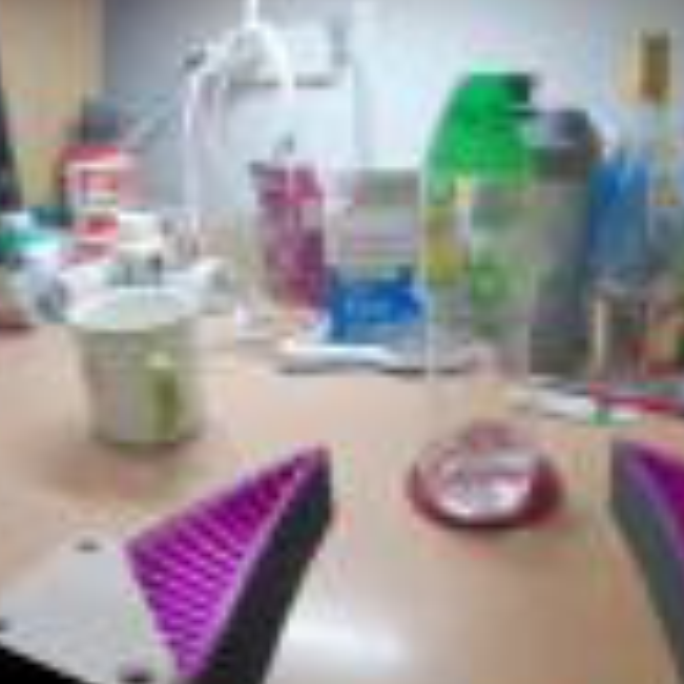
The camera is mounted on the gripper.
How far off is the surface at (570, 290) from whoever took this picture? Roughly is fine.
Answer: 48 cm.
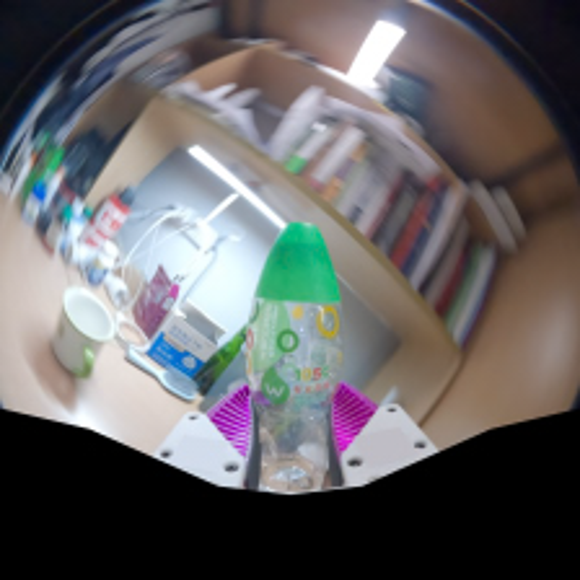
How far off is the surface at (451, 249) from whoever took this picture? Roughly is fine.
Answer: 41 cm.
